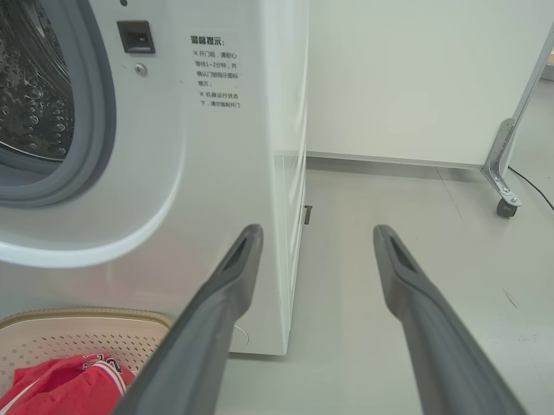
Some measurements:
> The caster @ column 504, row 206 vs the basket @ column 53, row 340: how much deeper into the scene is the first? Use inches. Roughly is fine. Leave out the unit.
12
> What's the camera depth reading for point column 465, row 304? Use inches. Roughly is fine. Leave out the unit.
20
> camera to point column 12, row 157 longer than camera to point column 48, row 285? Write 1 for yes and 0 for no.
0
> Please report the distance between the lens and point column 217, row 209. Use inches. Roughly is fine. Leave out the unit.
10
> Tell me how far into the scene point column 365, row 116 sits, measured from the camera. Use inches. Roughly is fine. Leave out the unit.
30
